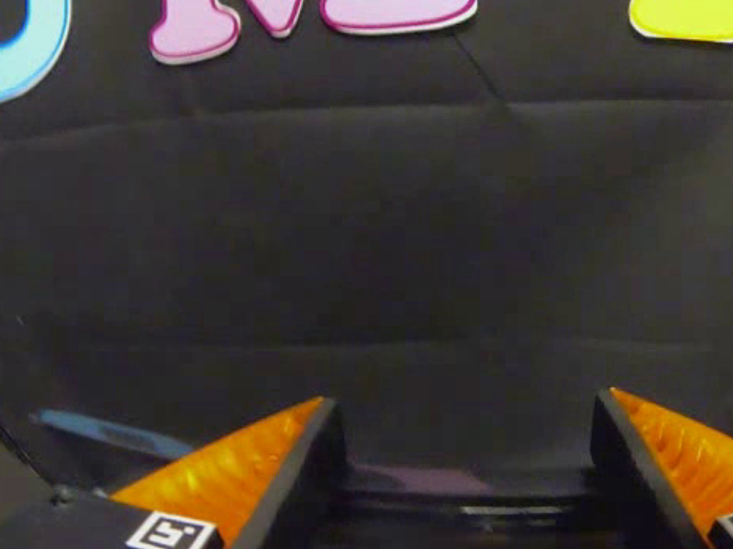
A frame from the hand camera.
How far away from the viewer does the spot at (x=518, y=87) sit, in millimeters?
462 mm
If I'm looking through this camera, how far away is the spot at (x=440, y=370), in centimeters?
70.3 cm
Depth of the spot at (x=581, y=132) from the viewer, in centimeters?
48.1 cm
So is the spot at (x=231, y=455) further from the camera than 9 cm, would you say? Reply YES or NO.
YES
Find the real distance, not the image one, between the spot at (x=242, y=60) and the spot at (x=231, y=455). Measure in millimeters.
485 mm
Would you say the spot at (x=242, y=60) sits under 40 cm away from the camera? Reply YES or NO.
NO
